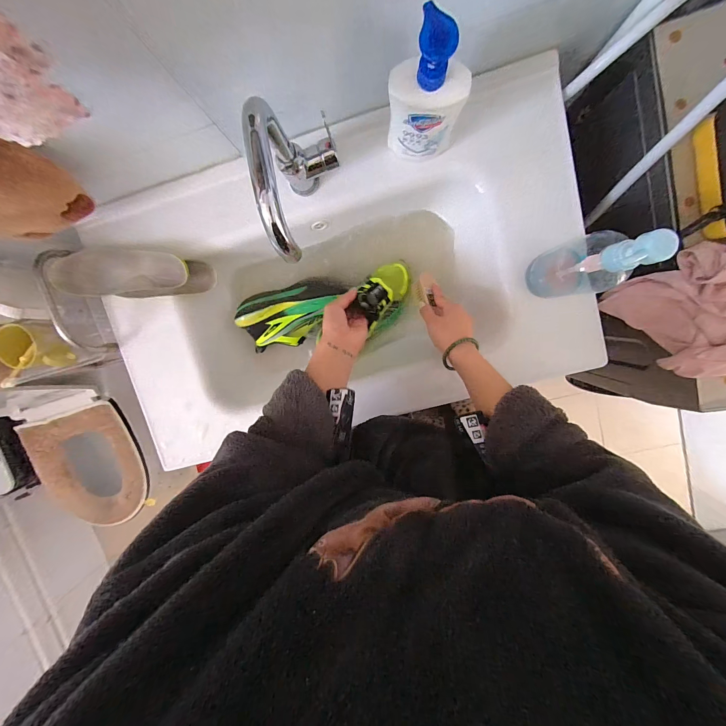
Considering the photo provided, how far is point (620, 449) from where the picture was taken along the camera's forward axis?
1281 millimetres

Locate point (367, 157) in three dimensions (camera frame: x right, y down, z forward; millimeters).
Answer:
(8, -322, 495)

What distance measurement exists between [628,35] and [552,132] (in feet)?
0.396

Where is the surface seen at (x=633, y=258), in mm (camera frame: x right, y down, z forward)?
(256, -99, 298)

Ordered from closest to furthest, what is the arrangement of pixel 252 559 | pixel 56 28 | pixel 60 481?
pixel 252 559 < pixel 56 28 < pixel 60 481

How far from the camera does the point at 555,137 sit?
0.465m

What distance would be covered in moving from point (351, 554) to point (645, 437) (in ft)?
5.022

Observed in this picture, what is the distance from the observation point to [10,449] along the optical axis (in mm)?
1104

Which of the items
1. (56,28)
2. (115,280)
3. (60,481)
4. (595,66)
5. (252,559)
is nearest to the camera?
(252,559)

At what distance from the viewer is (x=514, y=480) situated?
354 mm

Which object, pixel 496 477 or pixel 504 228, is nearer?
pixel 496 477

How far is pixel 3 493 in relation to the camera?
1.147 metres

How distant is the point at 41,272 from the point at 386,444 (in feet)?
1.936

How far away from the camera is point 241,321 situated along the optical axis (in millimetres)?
560

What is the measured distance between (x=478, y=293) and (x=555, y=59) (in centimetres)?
33.6

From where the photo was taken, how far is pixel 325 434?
364mm

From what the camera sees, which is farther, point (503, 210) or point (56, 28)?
point (503, 210)

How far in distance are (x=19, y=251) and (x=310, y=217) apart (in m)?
0.425

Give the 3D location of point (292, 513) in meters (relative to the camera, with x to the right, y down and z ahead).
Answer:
(-0.060, 0.128, 0.270)

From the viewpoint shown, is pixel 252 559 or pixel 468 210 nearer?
pixel 252 559

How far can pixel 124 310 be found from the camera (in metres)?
0.541

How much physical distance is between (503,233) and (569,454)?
34.1cm

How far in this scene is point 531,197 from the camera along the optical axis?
483 mm
